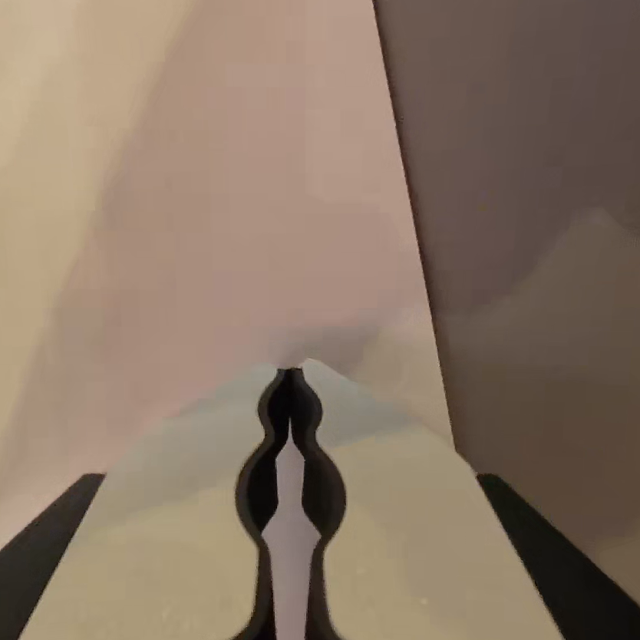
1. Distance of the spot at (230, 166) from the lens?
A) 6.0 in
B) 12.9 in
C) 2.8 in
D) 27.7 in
A
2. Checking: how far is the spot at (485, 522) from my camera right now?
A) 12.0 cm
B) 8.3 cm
B
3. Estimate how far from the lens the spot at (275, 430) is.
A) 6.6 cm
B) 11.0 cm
B
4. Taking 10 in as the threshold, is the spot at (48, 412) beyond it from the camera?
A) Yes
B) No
B
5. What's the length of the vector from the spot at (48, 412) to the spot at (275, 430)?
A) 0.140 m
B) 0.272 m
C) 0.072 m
C
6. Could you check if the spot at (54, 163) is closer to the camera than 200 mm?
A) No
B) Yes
B
